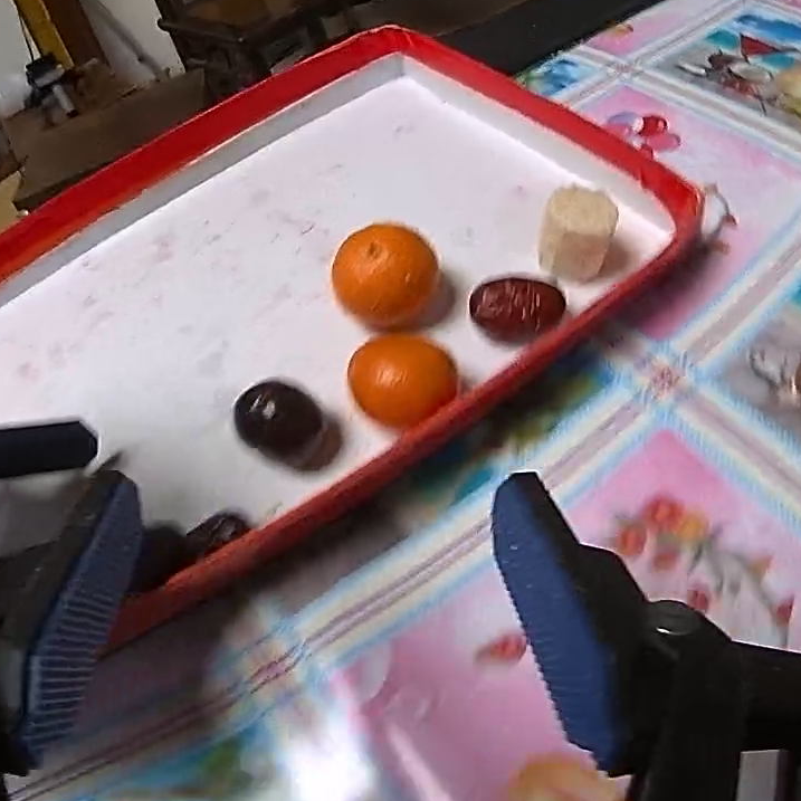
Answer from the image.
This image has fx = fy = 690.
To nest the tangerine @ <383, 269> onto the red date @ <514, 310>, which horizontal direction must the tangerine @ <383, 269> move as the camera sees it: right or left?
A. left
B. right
B
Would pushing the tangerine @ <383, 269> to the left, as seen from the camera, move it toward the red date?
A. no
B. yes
A
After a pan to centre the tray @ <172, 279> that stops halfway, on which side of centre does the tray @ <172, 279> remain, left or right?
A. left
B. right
A
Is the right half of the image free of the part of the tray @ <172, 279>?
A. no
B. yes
B
